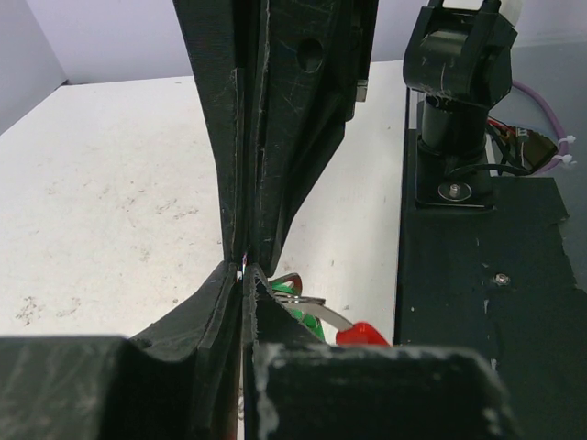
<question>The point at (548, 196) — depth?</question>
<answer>39.6cm</answer>
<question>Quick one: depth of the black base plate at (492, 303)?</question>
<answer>32.2cm</answer>
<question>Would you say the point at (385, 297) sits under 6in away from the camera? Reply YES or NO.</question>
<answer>NO</answer>
